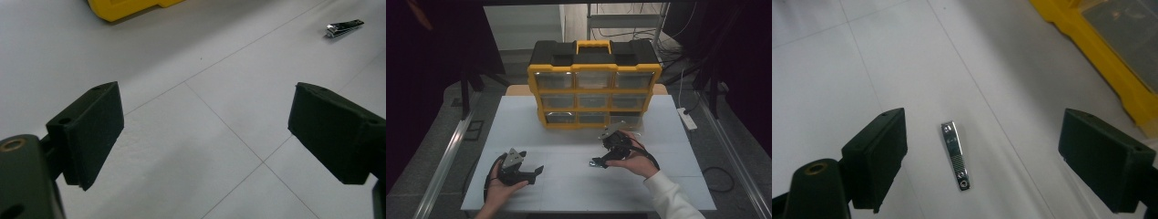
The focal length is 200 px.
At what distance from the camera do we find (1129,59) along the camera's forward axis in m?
0.170

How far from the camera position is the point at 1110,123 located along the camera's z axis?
18.3cm

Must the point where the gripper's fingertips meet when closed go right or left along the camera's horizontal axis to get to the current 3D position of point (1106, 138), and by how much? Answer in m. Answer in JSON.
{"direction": "right", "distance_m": 0.042}

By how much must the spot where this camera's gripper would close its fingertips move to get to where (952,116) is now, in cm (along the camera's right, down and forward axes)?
(-2.0, 0.0, 7.3)

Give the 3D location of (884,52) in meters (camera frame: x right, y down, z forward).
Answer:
(-0.085, -0.060, 0.208)

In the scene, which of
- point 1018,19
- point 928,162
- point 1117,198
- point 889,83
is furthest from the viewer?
point 1018,19

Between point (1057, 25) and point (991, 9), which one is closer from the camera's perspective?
point (1057, 25)

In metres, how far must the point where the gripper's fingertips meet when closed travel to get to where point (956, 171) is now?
0.069

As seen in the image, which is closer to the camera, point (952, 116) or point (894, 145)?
point (894, 145)

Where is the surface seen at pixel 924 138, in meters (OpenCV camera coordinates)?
(-0.036, 0.026, 0.178)

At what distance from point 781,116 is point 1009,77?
0.723 feet

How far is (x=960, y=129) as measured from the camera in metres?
0.182

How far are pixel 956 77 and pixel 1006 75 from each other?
0.166ft

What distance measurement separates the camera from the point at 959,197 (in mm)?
162

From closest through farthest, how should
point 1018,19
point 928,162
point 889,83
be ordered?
1. point 928,162
2. point 889,83
3. point 1018,19

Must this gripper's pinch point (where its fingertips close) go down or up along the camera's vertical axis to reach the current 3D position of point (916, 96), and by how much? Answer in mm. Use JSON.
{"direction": "up", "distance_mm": 19}

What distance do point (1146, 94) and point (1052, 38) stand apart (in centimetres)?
10.0

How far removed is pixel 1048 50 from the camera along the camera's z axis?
210mm

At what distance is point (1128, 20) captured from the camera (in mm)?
159

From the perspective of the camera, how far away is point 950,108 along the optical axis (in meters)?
0.188

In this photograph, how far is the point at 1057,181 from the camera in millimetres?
166

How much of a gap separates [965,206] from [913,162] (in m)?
0.057

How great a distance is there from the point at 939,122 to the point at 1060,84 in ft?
0.408

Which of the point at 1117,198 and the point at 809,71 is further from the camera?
the point at 809,71

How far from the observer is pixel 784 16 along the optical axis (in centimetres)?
22.1

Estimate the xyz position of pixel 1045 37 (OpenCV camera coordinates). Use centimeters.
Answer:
(8.9, -7.8, 21.6)

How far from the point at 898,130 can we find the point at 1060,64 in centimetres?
18.3
